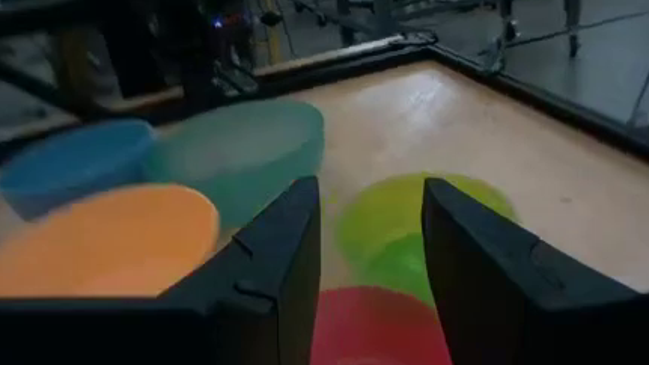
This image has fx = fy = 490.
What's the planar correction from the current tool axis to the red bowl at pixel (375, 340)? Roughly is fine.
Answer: The gripper should go 2 centimeters right and 16 centimeters down.
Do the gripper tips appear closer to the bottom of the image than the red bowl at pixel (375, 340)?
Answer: No.
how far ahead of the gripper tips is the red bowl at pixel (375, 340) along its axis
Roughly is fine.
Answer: The red bowl at pixel (375, 340): 12 centimeters.
